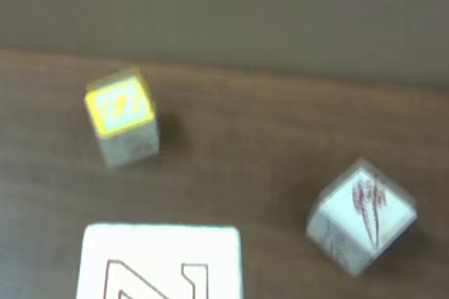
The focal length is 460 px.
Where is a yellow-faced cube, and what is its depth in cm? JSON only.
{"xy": [120, 104], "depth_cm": 23.3}
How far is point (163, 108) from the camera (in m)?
0.270
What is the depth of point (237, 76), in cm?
27.9
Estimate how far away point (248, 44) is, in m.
0.267
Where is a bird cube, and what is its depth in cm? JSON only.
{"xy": [364, 212], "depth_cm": 19.6}
